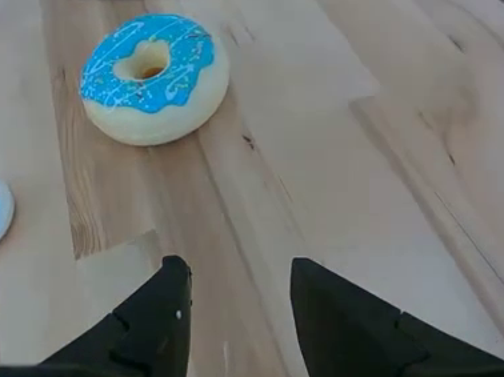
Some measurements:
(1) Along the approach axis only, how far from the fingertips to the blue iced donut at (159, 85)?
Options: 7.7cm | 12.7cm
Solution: 12.7cm
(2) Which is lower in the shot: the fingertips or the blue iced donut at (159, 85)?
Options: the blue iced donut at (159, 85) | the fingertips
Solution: the fingertips
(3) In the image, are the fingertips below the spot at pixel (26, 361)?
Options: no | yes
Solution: no
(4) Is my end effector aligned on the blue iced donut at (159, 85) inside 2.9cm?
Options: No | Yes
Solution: No
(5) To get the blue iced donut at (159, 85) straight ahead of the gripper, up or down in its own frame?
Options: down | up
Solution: up
